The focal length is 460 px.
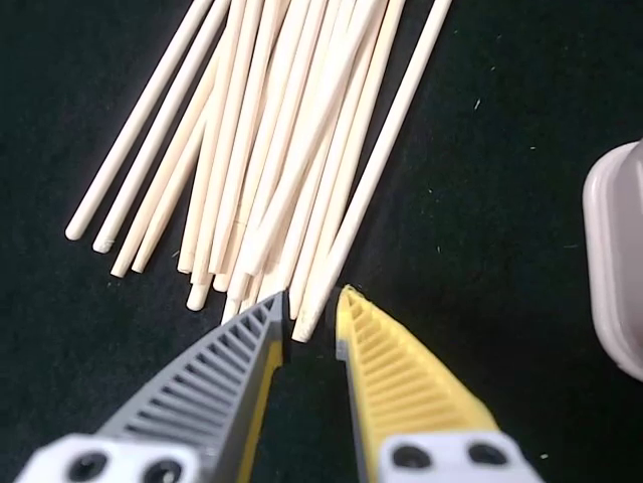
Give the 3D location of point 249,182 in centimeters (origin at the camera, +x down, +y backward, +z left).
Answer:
(-1.8, -15.6, 2.1)

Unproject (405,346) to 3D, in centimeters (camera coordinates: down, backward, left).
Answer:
(2.3, -9.4, -2.0)

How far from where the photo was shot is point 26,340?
0.162 m

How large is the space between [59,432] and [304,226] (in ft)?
0.352

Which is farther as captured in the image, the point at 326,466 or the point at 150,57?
the point at 150,57

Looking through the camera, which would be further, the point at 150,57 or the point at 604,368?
the point at 150,57

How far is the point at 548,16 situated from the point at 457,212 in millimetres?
74

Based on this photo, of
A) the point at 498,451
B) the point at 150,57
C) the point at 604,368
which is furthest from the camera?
the point at 150,57

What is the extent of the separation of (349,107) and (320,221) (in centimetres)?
4.1

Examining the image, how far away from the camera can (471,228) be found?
0.144m

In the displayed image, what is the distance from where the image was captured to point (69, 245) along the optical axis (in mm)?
167

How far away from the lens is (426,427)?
7.4 centimetres

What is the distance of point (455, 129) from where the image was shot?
0.151m

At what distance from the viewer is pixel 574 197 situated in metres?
0.140

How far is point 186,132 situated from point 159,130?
0.011 metres

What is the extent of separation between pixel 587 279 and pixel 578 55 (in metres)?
0.073

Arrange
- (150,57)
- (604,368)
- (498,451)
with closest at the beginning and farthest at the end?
(498,451) < (604,368) < (150,57)

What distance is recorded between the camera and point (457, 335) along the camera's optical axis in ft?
0.453

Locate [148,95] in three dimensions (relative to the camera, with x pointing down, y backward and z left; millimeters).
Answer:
(-52, -171, 60)

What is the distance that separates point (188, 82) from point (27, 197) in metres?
0.075

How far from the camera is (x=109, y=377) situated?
6.08 inches

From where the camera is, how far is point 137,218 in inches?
6.36
